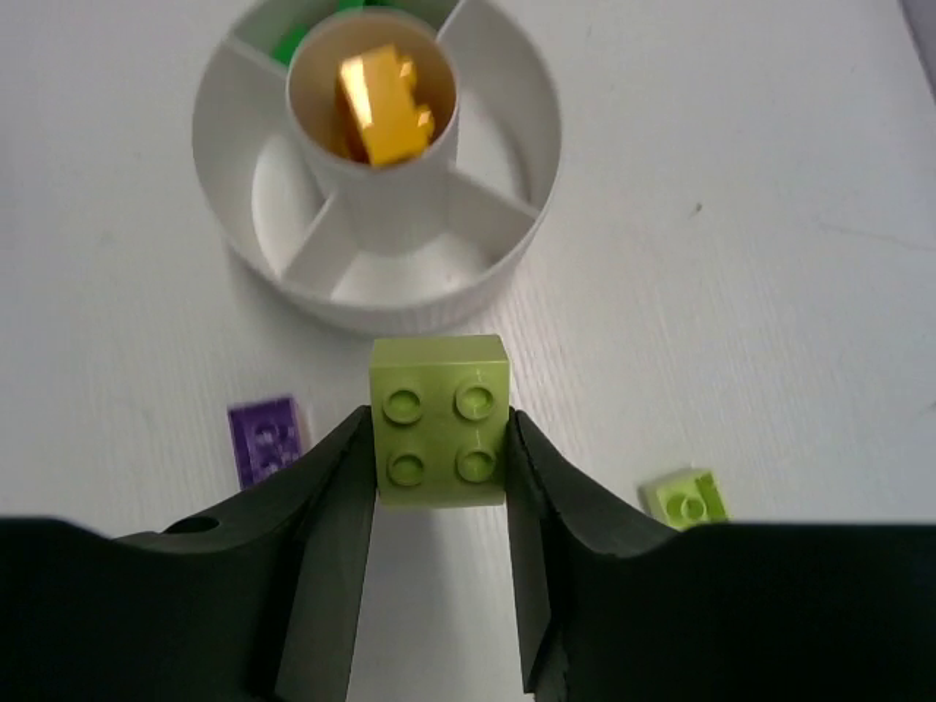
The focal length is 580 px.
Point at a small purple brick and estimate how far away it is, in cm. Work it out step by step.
Pixel: (268, 430)
Edge pixels: (234, 448), (304, 434)
Size in the image = sqrt((304 - 234)^2 + (448 - 434)^2) = 71 px
True size ≈ 3.4 cm
Distance = focal length * true size / size in the image = 580 * 3.4 / 71 = 27.8 cm
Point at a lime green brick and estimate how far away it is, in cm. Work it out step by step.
Pixel: (440, 388)
Edge pixels: (438, 338), (443, 505)
Size in the image = sqrt((443 - 438)^2 + (505 - 338)^2) = 167 px
True size ≈ 4.0 cm
Distance = focal length * true size / size in the image = 580 * 4.0 / 167 = 13.9 cm
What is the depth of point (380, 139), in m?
0.182
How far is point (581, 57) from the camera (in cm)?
33.6
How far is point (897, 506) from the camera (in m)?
0.312
